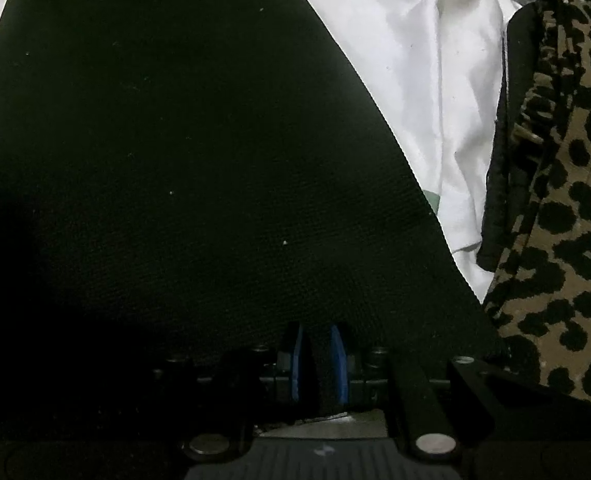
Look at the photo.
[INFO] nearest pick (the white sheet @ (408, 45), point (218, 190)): point (218, 190)
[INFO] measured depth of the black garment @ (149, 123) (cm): 18.2
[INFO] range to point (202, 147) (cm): 17.5
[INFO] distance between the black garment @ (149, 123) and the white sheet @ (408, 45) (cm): 16.3
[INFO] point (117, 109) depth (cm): 18.6
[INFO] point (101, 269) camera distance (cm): 16.1
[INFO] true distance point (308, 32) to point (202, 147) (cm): 9.1
